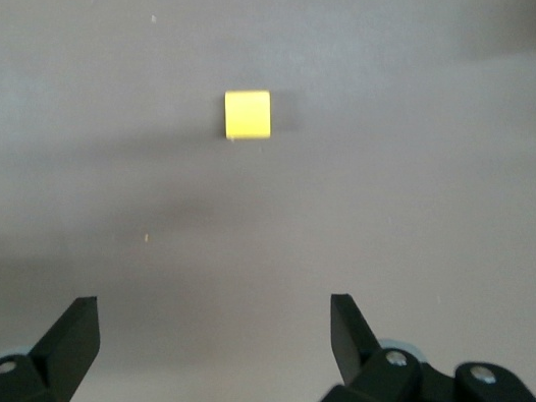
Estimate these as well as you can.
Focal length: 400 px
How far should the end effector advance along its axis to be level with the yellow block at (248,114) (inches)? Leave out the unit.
11.2
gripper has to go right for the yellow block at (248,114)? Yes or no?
Yes
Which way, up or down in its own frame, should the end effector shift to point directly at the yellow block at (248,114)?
up
